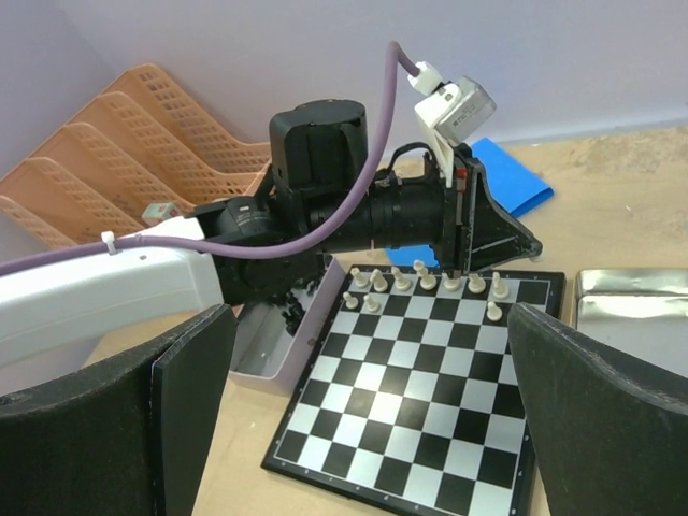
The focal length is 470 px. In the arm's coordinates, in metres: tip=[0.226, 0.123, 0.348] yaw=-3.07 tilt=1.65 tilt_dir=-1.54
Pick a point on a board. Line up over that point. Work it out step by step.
Board: at (402, 435)
Where the gripper would land: below the image
Error right in the image ≈ -0.107 m
Error up in the image ≈ 0.108 m
Image right, in the arm's axes = (cos(yaw), sin(yaw)) = (cos(-3.07), sin(-3.07)) = (-0.997, -0.072)
Image up, in the arm's axes = (-sin(yaw), cos(yaw)) = (0.072, -0.997)
Move = error right × image right + error up × image up = -0.107 × (-0.997, -0.072) + 0.108 × (0.072, -0.997) = (0.114, -0.100) m
Goal = tip + move = (0.226, 0.123) + (0.114, -0.100) = (0.340, 0.023) m
Length of the move = √(0.114² + (-0.100)²) = 0.152 m
Lined up to begin with (within 0.02 m)? 0.152 ≥ 0.02, so no
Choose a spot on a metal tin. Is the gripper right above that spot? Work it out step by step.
Metal tin: at (646, 312)
Where the gripper would land: below the image
Error right in the image ≈ 0.153 m
Error up in the image ≈ 0.194 m
Image right, in the arm's axes = (cos(yaw), sin(yaw)) = (cos(-3.07), sin(-3.07)) = (-0.997, -0.072)
Image up, in the arm's axes = (-sin(yaw), cos(yaw)) = (0.072, -0.997)
Move = error right × image right + error up × image up = 0.153 × (-0.997, -0.072) + 0.194 × (0.072, -0.997) = (-0.139, -0.204) m
Goal = tip + move = (0.226, 0.123) + (-0.139, -0.204) = (0.087, -0.081) m
Length of the move = √((-0.139)² + (-0.204)²) = 0.247 m
Lined up (within 0.02 m)? 0.247 ≥ 0.02, so no
